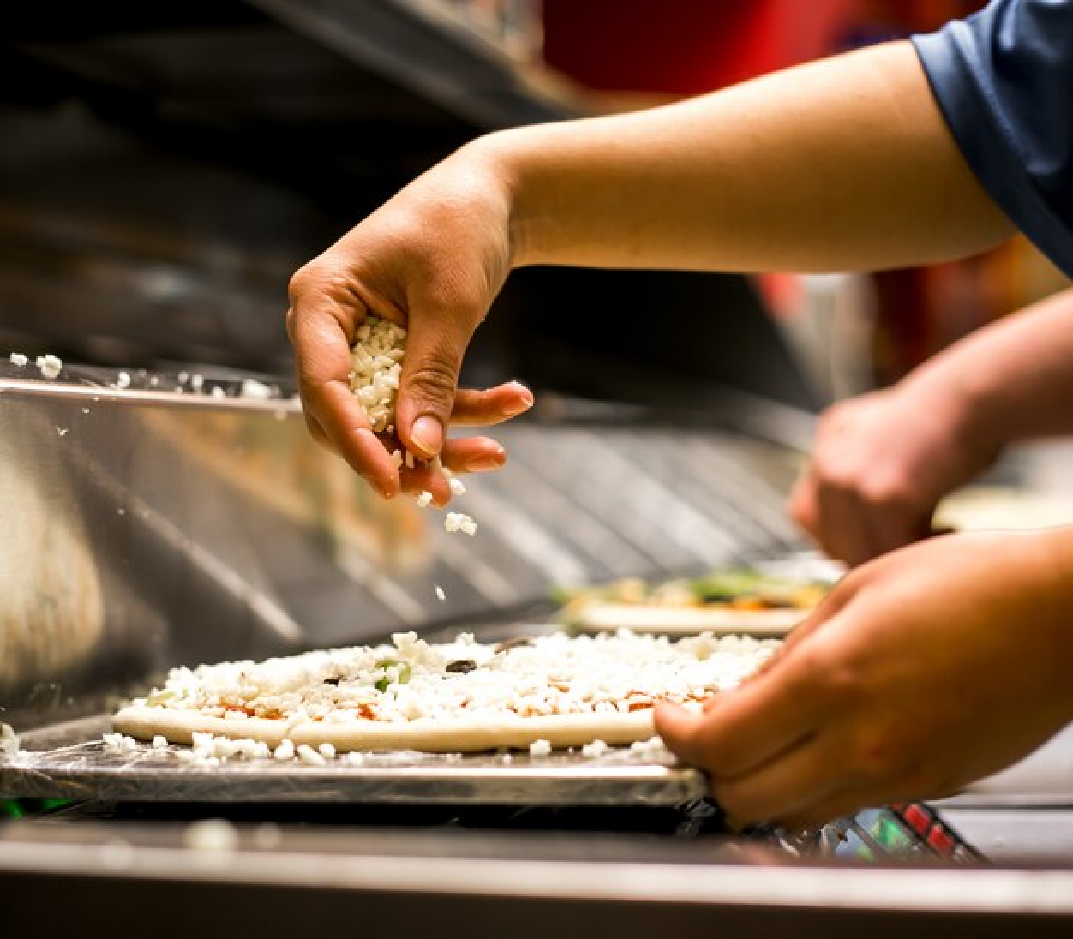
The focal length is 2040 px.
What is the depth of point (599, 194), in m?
0.974
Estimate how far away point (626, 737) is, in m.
0.789
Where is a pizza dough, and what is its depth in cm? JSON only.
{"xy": [448, 693], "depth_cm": 84.9}
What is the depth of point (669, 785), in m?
0.729
